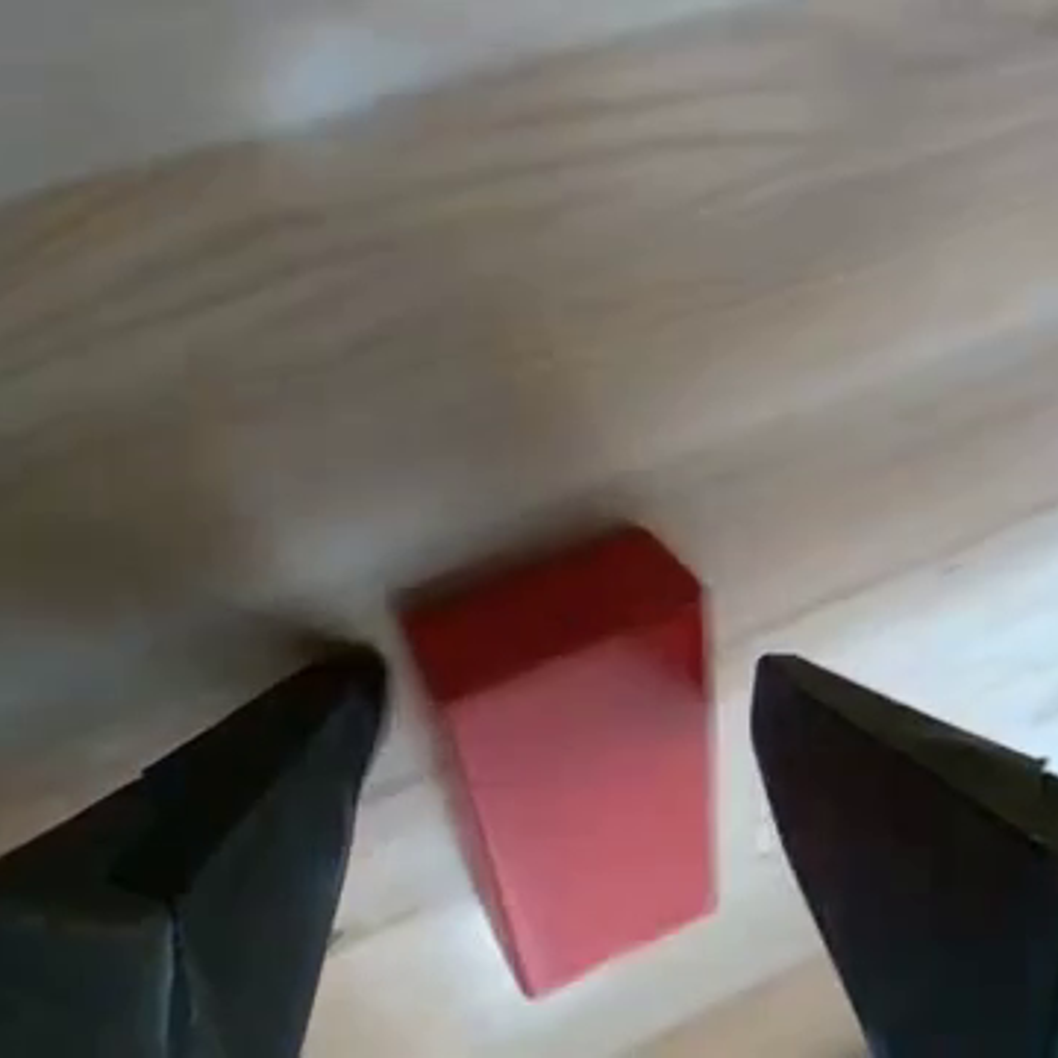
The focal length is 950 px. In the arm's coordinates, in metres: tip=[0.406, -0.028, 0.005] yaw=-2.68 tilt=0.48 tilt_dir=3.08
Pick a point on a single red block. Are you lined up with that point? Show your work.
Single red block: at (571, 747)
Where the gripper would land: (572, 696)
Gap right in the picture ≈ -0.003 m
Gap up in the picture ≈ -0.003 m
Picture right, in the arm's axes = (cos(yaw), sin(yaw)) = (cos(-2.68), sin(-2.68)) = (-0.895, -0.445)
Picture up, in the arm's axes = (-sin(yaw), cos(yaw)) = (0.445, -0.895)
Move = gap right · picture right + gap up · picture up = -0.003 · (-0.895, -0.445) + (-0.003) · (0.445, -0.895) = (0.001, 0.004) m
Goal = tip + move = (0.406, -0.028) + (0.001, 0.004) = (0.407, -0.024) m
Distance to move = √(0.001² + 0.004²) = 0.004 m
Lined up (within 0.02 m)? 0.004 < 0.02, so yes
